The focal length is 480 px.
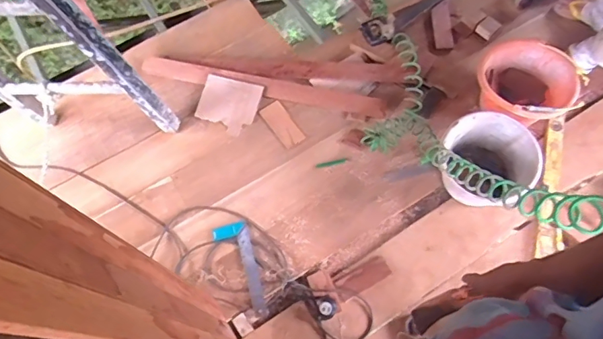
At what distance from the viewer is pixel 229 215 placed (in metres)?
1.540

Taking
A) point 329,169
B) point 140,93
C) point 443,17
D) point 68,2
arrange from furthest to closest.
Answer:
1. point 443,17
2. point 329,169
3. point 140,93
4. point 68,2

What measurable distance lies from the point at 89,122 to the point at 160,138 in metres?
0.268

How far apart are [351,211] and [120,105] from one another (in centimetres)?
91.7

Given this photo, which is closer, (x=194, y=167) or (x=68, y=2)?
(x=68, y=2)

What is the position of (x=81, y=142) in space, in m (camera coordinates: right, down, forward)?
(-0.773, -0.093, 1.672)

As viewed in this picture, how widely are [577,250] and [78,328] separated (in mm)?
512

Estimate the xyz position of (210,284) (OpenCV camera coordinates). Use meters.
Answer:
(-0.278, 0.354, 1.462)

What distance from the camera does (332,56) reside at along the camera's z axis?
1772 millimetres

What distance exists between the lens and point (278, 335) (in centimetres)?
140.5

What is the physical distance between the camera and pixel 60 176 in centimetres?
160.3

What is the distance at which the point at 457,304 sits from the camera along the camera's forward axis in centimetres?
79.9

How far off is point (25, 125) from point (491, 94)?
1542 millimetres

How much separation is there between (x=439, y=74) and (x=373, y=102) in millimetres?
266

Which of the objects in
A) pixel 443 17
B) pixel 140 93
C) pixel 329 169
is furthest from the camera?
pixel 443 17

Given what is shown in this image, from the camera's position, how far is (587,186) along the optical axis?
4.676ft

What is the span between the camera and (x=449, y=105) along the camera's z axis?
160.5 centimetres

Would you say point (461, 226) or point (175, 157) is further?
point (175, 157)

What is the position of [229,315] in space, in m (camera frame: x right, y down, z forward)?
(-0.213, 0.436, 1.419)

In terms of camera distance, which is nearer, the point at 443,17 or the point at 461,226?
the point at 461,226

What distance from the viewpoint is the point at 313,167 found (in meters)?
1.551

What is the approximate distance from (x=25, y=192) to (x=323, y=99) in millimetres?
1255

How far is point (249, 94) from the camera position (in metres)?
1.701
